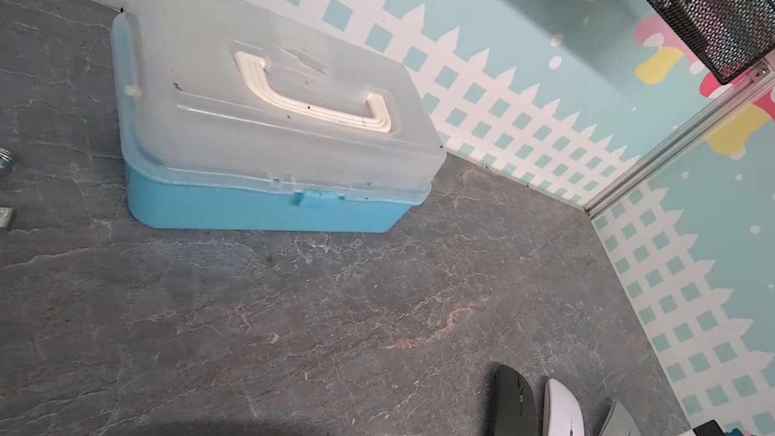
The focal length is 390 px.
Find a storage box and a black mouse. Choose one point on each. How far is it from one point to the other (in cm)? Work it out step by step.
Storage box: pixel (279, 131), depth ≈ 28.8 cm
Black mouse: pixel (513, 418), depth ≈ 41.5 cm
Difference in the image plane ≈ 31.5 cm
Depth difference = 41.5 − 28.8 = 12.7 cm
Straight-line distance = √(difference in the image plane² + depth difference²) = √(31.5² + 12.7²) = 34.0 cm
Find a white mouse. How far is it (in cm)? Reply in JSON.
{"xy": [564, 433], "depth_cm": 44.9}
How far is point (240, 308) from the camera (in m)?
0.33
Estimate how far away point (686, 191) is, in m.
0.84
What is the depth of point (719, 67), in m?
0.51
